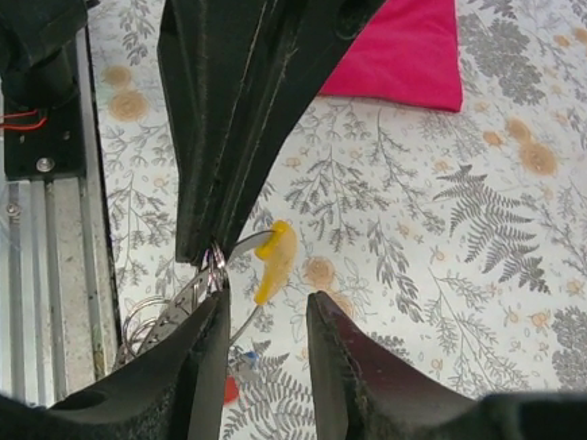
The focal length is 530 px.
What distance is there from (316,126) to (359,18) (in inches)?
17.28

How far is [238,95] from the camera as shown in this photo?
0.438 ft

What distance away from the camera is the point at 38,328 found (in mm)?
414

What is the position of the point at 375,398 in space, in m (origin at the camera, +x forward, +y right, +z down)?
(0.074, 0.012, 0.025)

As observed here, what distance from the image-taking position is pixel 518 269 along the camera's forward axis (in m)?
0.529

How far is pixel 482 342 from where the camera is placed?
484 mm

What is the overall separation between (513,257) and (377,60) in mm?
259

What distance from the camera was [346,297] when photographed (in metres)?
0.478

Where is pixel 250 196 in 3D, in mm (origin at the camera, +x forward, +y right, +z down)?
(147, -12, -6)

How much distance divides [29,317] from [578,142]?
2.001 ft

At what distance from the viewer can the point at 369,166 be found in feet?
1.812

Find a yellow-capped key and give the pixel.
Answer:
[274, 259]

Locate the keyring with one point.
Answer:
(157, 312)

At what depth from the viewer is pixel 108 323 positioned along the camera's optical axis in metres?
0.427

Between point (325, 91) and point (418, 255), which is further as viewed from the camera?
point (325, 91)

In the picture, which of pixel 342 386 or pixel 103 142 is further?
pixel 103 142

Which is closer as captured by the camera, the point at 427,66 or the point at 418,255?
the point at 418,255

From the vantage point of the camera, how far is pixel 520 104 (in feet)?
2.095

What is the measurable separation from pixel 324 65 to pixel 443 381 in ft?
1.284
